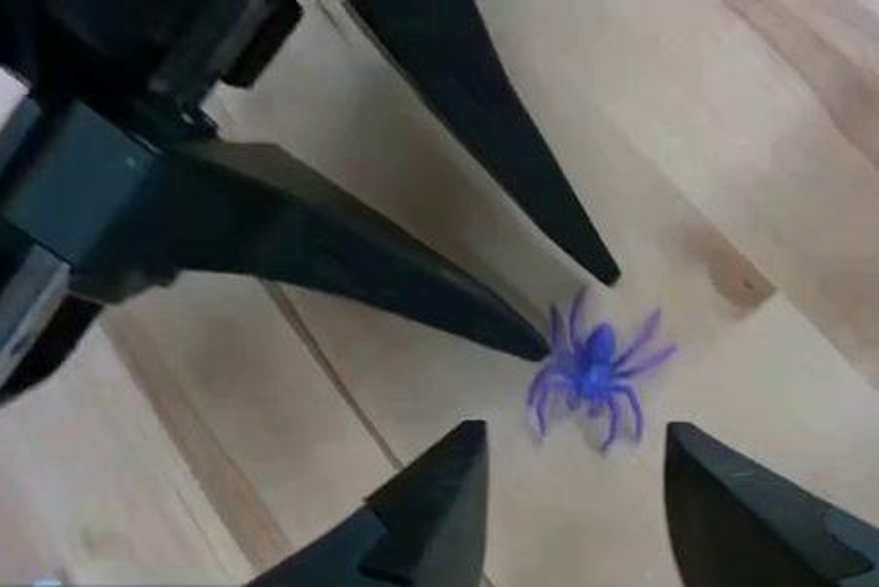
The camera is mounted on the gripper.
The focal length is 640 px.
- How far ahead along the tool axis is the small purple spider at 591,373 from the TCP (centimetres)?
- 2.9 cm
